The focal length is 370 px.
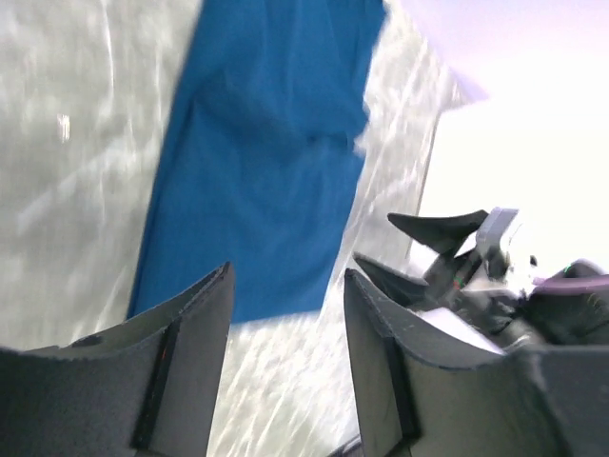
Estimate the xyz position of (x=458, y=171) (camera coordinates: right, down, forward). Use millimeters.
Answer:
(264, -101, 633)

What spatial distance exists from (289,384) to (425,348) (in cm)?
46.2

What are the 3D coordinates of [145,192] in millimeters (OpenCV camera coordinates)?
(-120, -29, 281)

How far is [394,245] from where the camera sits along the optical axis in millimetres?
645

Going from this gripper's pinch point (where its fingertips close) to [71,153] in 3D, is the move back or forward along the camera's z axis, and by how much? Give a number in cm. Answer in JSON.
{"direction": "forward", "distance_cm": 8.8}

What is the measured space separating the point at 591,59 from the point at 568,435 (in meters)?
0.68

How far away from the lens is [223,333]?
129 mm

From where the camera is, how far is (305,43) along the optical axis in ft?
1.19

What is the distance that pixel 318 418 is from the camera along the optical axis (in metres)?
0.58

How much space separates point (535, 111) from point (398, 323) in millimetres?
667

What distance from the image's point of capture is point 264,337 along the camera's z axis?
1.412ft

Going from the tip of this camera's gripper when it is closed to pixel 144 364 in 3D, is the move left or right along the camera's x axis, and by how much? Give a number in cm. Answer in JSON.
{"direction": "left", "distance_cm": 2.3}

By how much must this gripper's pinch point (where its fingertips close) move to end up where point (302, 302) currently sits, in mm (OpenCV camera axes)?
(5, 71, 314)

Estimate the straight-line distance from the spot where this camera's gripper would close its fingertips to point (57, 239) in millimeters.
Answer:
182

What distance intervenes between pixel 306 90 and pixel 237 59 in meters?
0.09

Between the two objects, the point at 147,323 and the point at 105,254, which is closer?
the point at 147,323

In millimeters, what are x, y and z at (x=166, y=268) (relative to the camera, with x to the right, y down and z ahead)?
(-111, 30, 304)

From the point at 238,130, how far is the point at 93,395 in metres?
0.29

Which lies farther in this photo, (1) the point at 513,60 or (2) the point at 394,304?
(1) the point at 513,60

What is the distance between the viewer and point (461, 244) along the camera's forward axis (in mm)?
400

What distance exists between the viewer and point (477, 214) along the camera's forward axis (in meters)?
0.37

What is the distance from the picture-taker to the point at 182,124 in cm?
28.9

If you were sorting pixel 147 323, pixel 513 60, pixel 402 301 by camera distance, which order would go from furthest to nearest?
pixel 513 60, pixel 402 301, pixel 147 323

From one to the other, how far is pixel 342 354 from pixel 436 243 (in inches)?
10.24

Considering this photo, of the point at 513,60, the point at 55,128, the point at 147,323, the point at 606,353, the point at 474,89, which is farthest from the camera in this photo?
the point at 474,89

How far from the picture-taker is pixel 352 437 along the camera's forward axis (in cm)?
70.8

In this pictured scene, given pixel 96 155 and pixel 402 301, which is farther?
pixel 402 301
